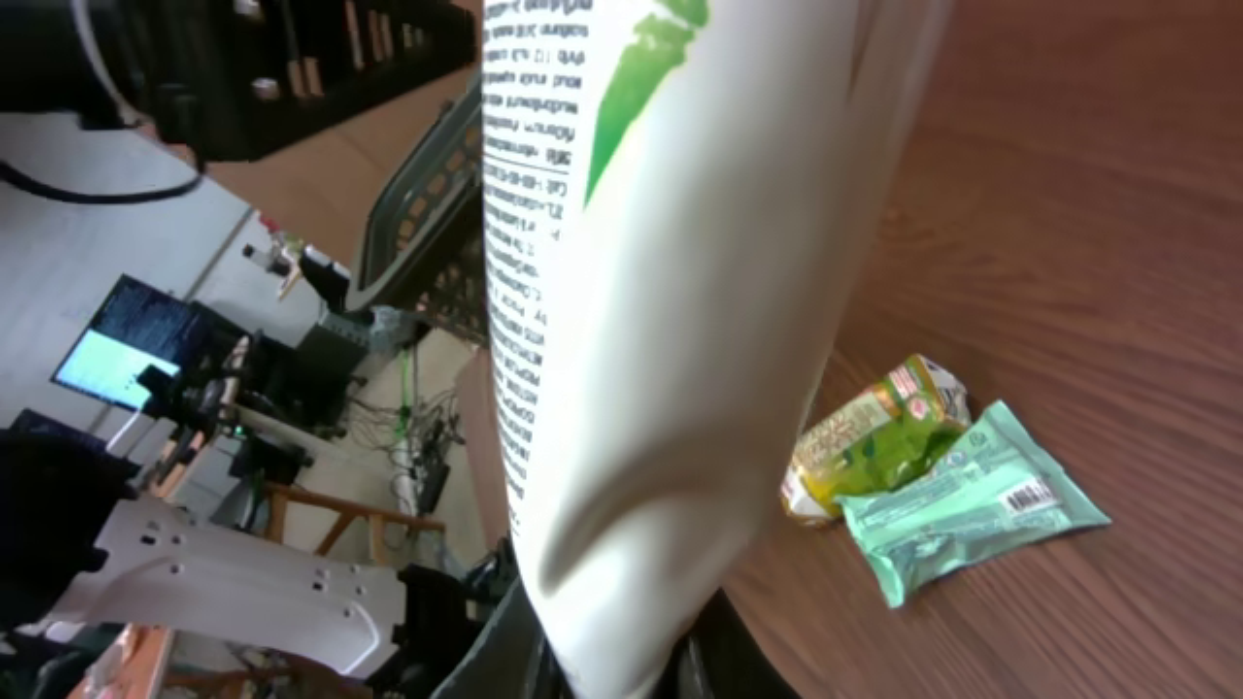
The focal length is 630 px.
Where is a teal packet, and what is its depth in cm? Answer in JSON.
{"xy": [995, 501], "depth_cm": 35.9}
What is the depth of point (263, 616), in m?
0.406
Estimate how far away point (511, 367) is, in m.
0.071
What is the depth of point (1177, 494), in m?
0.321
